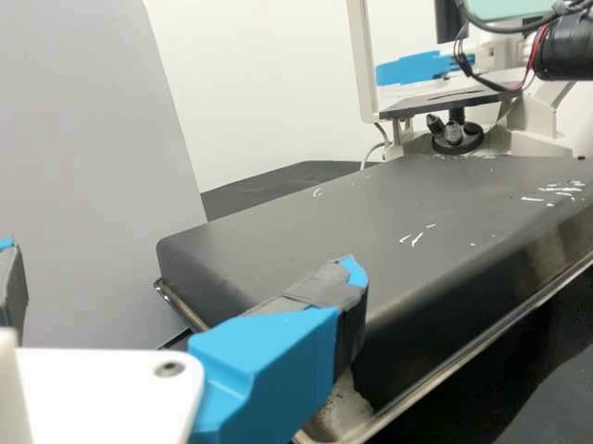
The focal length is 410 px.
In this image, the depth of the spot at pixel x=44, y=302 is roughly 30 cm.
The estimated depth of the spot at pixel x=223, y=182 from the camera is 85 cm.
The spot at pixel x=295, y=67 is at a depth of 87 cm.
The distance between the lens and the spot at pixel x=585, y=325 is 26 cm.
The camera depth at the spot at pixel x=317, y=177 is 77 cm.
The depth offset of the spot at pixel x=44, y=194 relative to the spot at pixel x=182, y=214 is -7 cm.
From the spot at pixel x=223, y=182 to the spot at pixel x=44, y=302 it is 57 cm.
